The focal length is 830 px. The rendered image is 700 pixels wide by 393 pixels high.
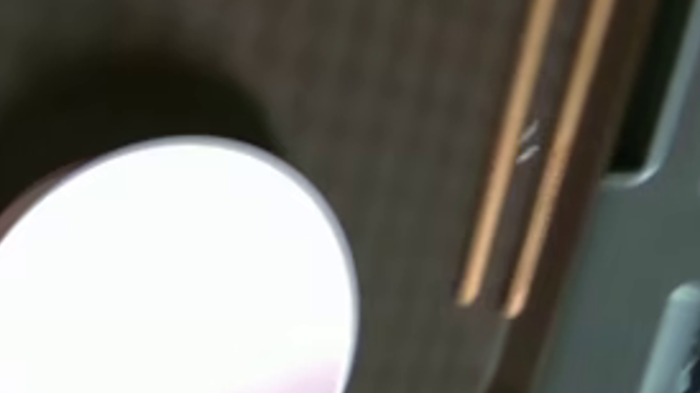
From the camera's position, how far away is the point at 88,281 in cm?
23.5

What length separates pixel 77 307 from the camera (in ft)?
0.77

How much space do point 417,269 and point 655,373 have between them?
0.11 meters

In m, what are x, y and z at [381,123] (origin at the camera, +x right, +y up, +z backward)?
(0.010, 0.025, -0.304)

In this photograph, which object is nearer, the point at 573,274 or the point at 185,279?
the point at 185,279

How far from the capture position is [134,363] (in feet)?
0.83

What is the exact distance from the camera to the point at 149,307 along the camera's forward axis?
0.816 ft

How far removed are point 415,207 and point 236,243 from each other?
0.09m

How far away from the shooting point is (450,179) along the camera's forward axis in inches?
13.03

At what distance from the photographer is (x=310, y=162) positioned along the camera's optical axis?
28.7 centimetres

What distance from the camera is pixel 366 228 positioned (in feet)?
1.01

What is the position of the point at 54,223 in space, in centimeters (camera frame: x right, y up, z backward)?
(-8.2, -0.7, -22.1)

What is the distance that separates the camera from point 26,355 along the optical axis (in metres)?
0.23

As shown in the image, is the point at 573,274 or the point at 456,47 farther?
the point at 573,274

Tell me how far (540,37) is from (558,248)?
3.48 inches

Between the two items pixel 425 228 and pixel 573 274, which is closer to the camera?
pixel 425 228

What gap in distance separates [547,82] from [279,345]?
0.546 feet

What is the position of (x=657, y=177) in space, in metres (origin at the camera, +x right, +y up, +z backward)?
(0.122, 0.006, -0.356)

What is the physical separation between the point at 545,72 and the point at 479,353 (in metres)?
0.12

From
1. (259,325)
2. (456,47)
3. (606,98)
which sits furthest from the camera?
(606,98)

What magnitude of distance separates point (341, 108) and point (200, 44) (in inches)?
2.32

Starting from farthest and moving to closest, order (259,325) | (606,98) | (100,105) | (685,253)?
1. (606,98)
2. (685,253)
3. (259,325)
4. (100,105)

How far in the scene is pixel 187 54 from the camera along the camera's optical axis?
25.1 centimetres
